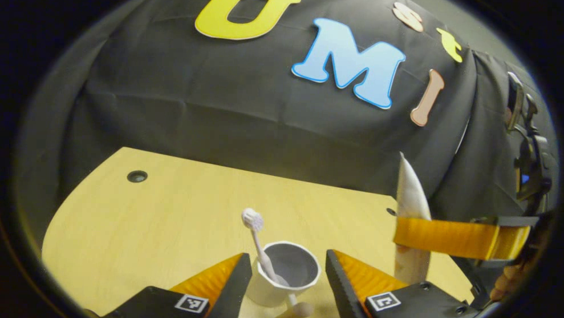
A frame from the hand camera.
| counter pixel | 145,234 |
| the spot at 282,51 depth (from camera) | 0.497 metres |
| true distance the spot at 319,183 to the spot at 179,256 | 0.595 metres |
